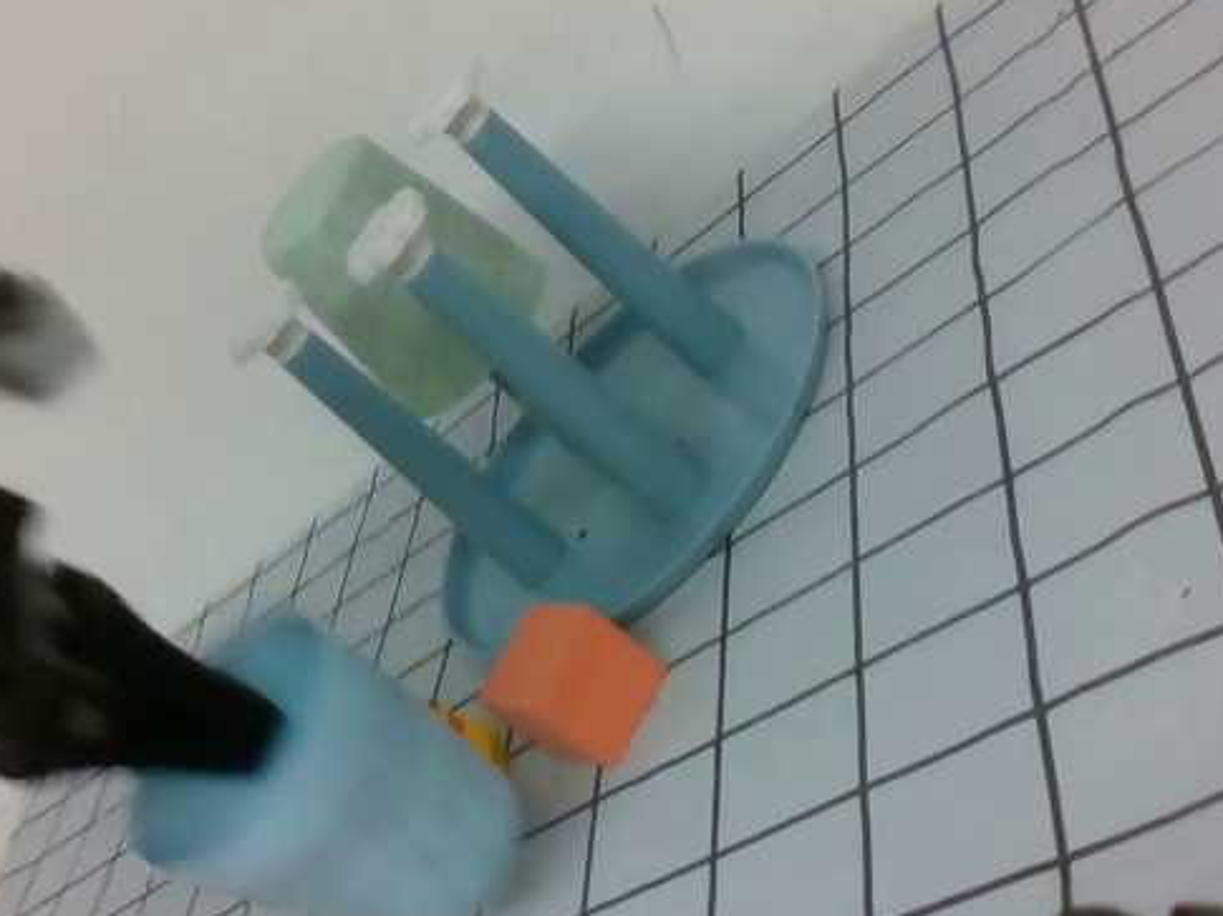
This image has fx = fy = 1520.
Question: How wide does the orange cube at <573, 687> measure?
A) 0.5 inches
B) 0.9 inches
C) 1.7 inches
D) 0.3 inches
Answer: C) 1.7 inches

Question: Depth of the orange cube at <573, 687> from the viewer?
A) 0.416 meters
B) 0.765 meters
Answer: A) 0.416 meters

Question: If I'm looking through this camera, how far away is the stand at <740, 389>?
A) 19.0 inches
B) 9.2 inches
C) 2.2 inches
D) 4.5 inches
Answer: A) 19.0 inches

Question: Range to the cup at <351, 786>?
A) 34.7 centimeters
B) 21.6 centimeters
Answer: A) 34.7 centimeters

